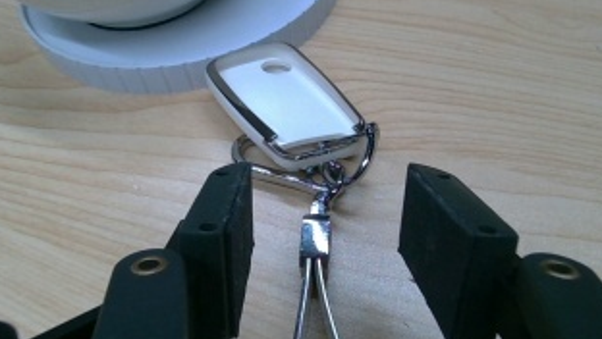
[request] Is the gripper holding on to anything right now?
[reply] No, it isn't holding anything.
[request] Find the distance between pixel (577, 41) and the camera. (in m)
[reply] 0.194 metres
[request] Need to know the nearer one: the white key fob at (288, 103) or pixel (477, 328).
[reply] Pixel (477, 328)
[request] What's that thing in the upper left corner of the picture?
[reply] A white round object with a ridged rim
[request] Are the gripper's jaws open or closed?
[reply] They're open
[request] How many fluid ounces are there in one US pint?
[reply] There are 16 US fluid ounces in one US pint.
